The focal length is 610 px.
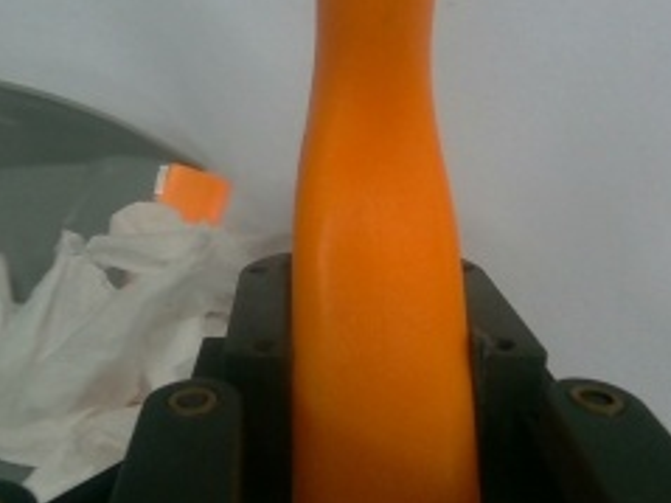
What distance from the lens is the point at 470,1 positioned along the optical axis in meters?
0.179

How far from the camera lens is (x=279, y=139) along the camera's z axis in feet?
0.557

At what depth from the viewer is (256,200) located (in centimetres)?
16.5

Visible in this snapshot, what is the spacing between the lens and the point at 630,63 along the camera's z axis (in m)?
0.168

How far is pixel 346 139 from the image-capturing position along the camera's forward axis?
8.9 centimetres

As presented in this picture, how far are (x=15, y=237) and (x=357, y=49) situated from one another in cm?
12.3

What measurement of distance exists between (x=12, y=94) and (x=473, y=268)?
0.433 feet

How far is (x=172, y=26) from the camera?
185 mm

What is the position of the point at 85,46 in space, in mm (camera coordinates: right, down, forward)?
(-77, -63, 186)

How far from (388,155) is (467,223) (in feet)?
0.246

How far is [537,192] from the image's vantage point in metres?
0.159

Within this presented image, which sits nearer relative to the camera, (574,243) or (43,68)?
(574,243)

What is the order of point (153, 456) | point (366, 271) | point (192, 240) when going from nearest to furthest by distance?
point (153, 456) < point (366, 271) < point (192, 240)

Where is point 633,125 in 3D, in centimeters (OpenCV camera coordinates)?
(7.7, -3.3, 16.3)

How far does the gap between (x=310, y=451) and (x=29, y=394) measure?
99mm

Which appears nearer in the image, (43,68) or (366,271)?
(366,271)

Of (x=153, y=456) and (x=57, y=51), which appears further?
(x=57, y=51)

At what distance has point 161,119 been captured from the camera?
175 mm

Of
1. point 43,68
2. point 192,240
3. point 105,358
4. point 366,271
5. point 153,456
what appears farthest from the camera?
point 43,68

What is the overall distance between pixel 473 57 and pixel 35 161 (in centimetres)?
12.7

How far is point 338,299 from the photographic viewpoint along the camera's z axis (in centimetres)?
8.0

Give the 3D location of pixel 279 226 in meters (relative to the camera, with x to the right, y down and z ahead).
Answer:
(-0.015, -0.007, 0.161)
